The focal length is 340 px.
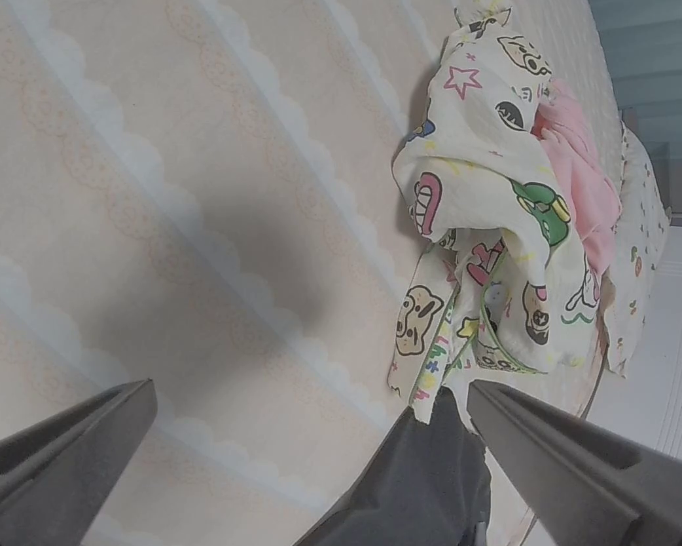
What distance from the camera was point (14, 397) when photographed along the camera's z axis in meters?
0.103

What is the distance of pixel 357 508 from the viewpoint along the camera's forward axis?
232 mm

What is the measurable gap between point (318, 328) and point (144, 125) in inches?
5.67

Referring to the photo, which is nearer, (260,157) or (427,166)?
(260,157)

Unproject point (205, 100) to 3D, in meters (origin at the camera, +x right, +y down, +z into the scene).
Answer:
(-0.062, -0.079, 0.137)

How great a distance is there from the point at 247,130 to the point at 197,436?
0.525ft

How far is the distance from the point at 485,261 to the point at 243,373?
0.159 meters

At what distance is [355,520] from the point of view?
23.0 cm

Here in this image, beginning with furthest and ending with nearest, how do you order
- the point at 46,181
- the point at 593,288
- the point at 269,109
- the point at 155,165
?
the point at 593,288, the point at 269,109, the point at 155,165, the point at 46,181

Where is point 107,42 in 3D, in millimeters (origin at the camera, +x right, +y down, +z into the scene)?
(-98, -95, 103)

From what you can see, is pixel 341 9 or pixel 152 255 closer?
pixel 152 255

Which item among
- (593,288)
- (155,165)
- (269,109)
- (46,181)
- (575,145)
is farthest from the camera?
(575,145)

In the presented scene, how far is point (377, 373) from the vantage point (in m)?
0.247

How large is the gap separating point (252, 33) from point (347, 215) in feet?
0.381

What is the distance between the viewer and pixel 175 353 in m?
0.150

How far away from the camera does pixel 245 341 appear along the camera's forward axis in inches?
6.83

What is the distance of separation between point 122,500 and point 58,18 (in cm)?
23.1

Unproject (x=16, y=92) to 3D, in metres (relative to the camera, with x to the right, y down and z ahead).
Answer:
(-0.126, -0.066, 0.085)

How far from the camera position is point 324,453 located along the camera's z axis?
0.225 m

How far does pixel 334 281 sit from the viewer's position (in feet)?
0.675

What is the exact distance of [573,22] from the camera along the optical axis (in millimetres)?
524

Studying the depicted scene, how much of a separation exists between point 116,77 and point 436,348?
0.233m
